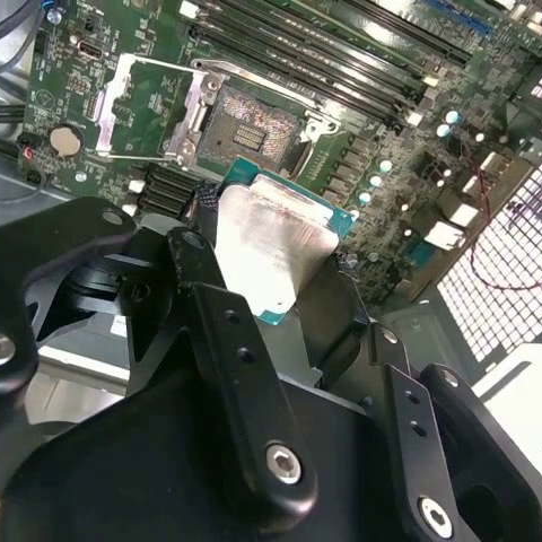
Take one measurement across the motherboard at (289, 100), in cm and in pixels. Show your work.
Actual size ≈ 28.8 cm
Endpoints: (64, 17), (493, 175)
Size in the image = sqrt((493 - 64)^2 + (175 - 17)^2) = 457 px
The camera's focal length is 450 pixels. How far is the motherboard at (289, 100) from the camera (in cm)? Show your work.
Distance from the camera = focal length * actual size / size in the image = 450 * 28.8 / 457 = 28.4 cm
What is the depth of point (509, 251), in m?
0.269
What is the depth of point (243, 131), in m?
0.295
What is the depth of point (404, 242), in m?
0.344
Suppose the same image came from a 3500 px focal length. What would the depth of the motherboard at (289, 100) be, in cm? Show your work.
Distance from the camera = focal length * actual size / size in the image = 3500 * 28.8 / 457 = 220.6 cm
